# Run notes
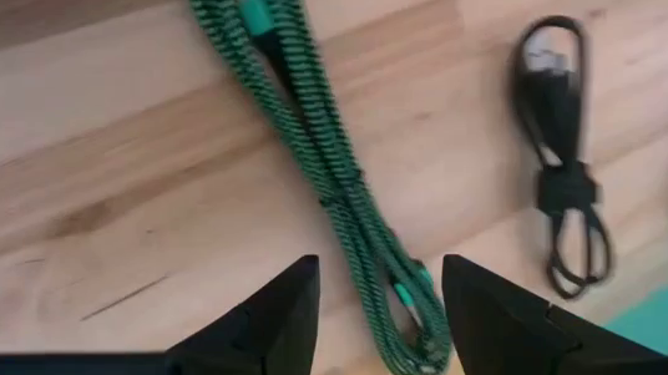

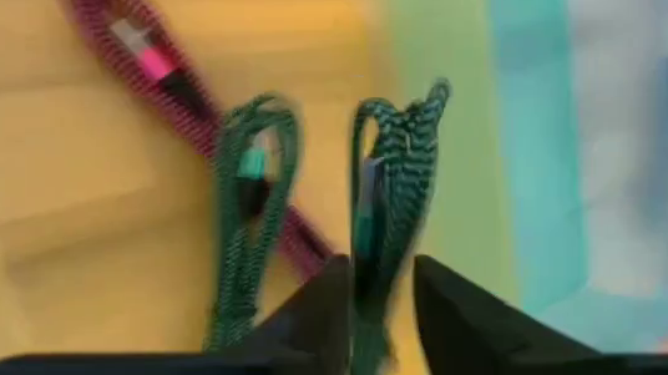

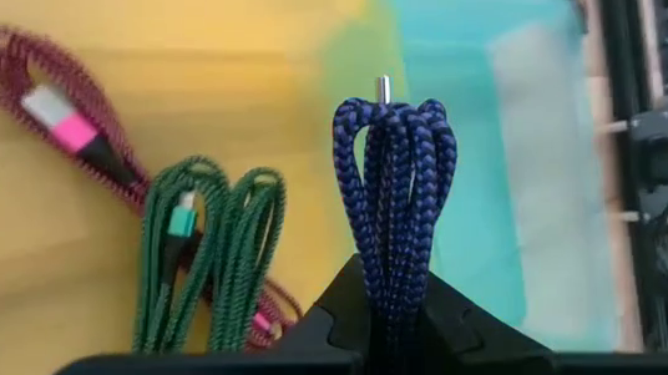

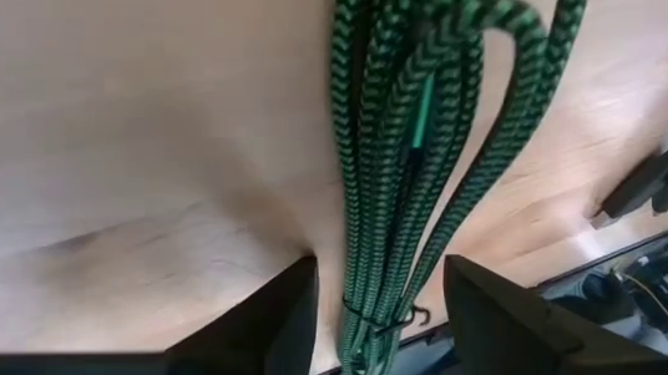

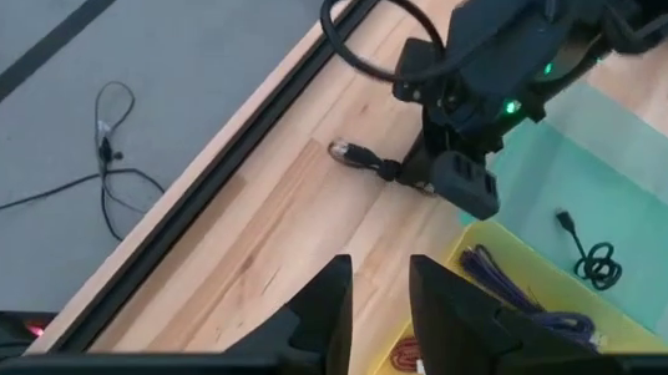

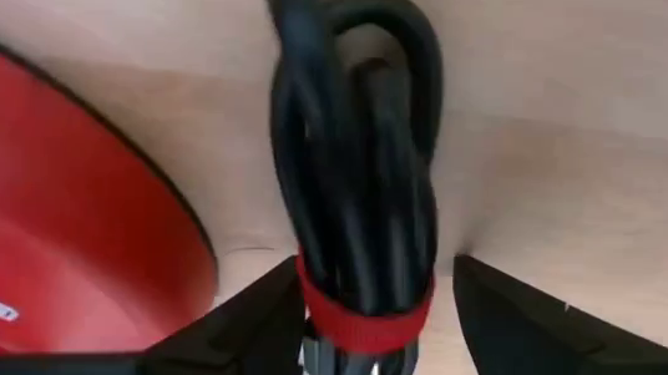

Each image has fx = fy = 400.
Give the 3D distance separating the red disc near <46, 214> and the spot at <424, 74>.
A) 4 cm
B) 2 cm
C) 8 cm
C) 8 cm
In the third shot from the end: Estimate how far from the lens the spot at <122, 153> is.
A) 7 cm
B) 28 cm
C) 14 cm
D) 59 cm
A) 7 cm
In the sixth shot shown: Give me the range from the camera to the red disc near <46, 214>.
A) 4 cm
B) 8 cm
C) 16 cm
B) 8 cm
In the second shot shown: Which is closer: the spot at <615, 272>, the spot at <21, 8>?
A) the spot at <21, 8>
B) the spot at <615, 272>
A) the spot at <21, 8>
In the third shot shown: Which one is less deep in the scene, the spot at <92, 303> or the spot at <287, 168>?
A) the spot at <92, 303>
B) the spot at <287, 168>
A) the spot at <92, 303>
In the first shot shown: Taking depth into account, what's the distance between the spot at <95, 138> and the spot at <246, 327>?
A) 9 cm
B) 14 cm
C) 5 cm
A) 9 cm
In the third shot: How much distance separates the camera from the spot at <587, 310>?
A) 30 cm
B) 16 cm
A) 30 cm
